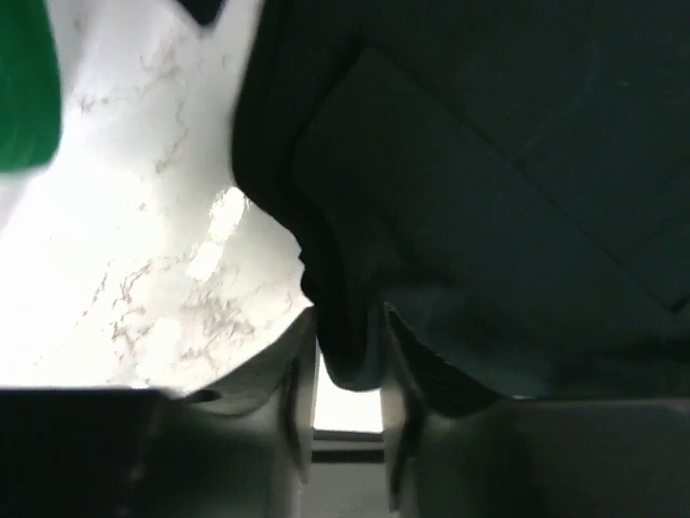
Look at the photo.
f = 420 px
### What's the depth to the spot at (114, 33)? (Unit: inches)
5.3

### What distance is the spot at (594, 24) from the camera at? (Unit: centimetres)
19.6

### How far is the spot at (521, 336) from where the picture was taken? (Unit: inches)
12.9

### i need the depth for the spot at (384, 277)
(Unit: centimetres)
23.4

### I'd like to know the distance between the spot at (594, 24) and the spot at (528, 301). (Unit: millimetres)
178

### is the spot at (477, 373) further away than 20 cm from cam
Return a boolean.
true

